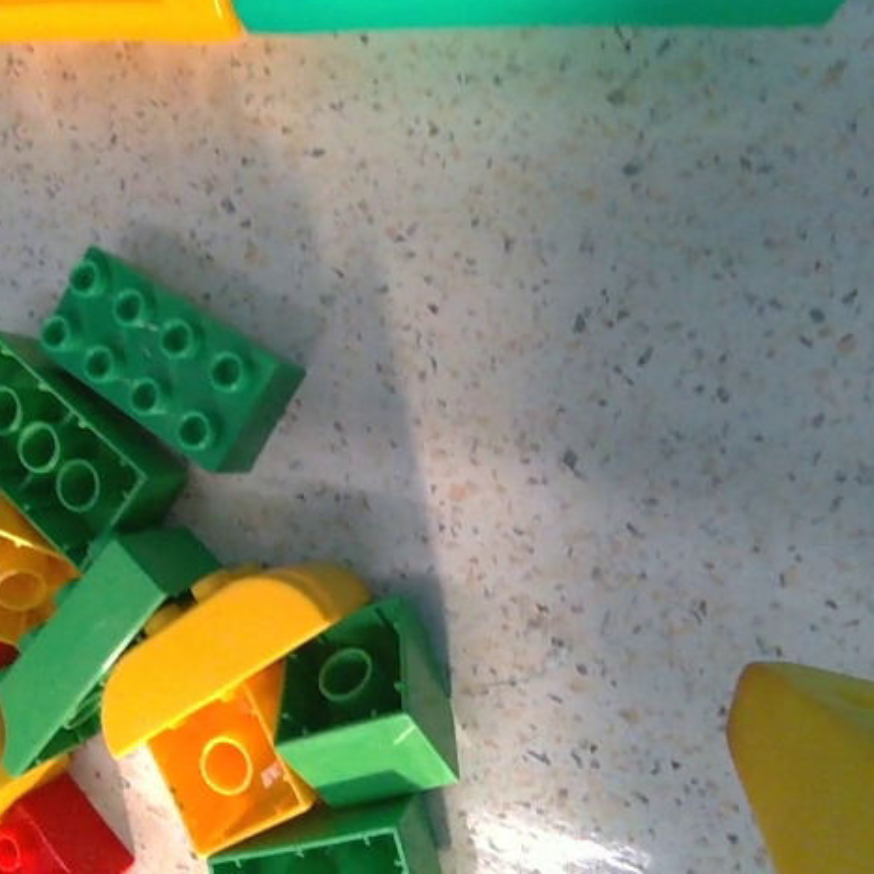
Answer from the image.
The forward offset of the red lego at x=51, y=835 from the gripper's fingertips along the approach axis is 2.1 inches.
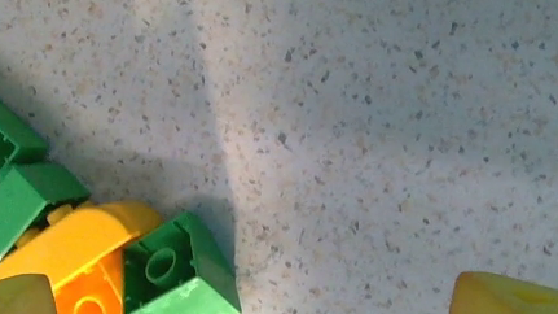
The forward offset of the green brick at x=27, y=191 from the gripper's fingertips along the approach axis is 3.2 inches.
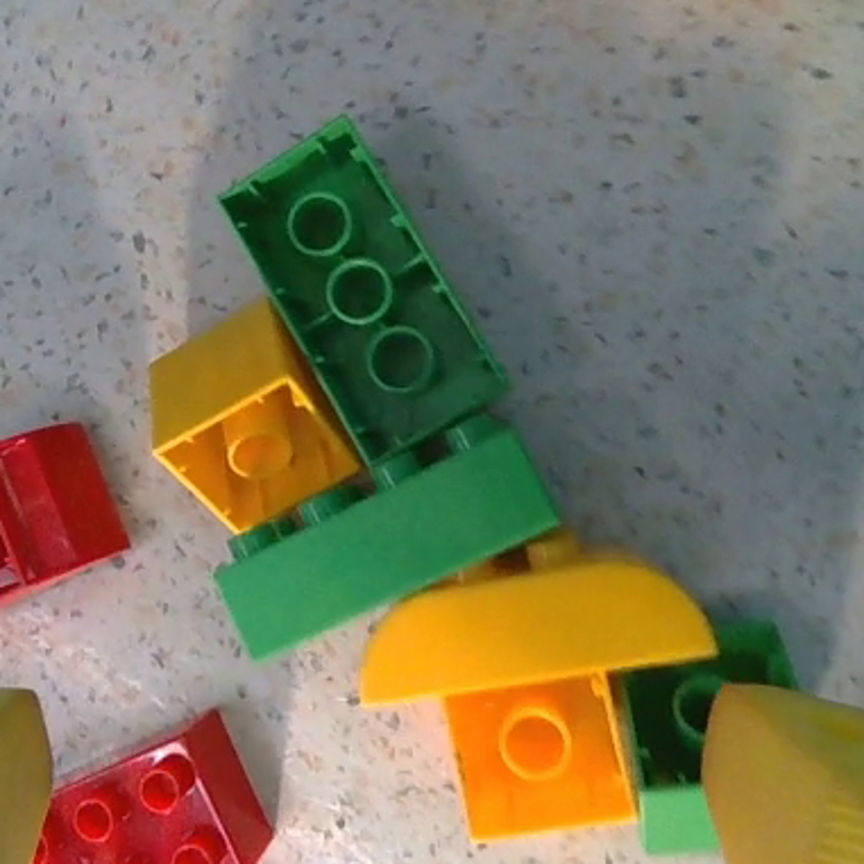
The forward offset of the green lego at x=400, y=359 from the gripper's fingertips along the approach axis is 3.7 inches.
